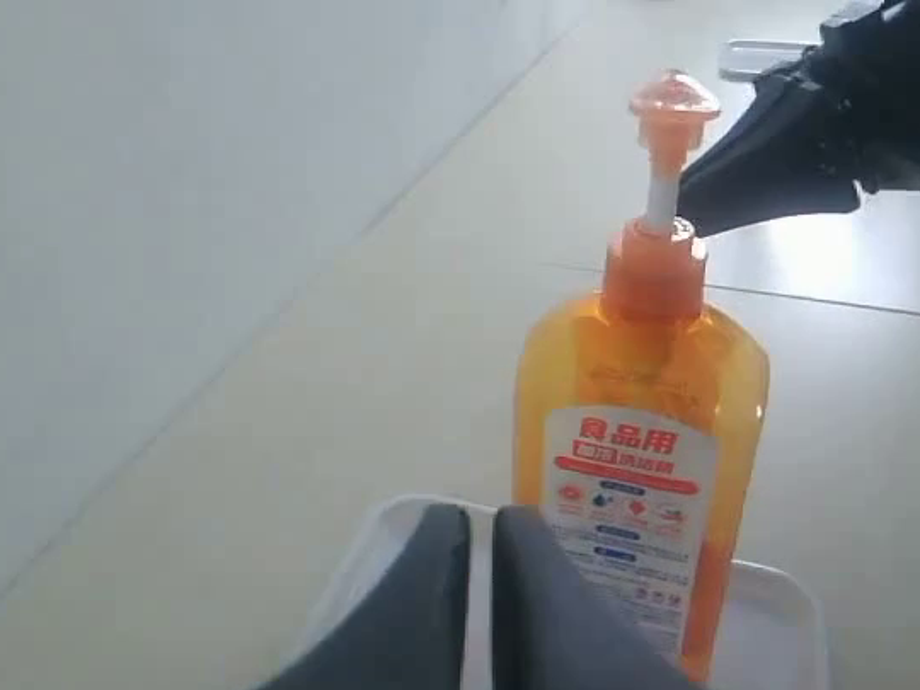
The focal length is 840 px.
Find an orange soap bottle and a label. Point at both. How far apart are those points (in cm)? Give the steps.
Orange soap bottle: pixel (643, 384), depth ≈ 28.9 cm
Label: pixel (627, 481), depth ≈ 30.7 cm
Difference across the image ≈ 3.6 cm
Depth difference = 30.7 - 28.9 = 1.8 cm
Straight-line distance = sqrt(difference across the image^2 + depth difference^2) = sqrt(3.6^2 + 1.8^2) = 4.0 cm
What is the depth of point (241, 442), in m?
0.587
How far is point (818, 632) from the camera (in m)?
0.441
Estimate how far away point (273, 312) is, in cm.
71.0
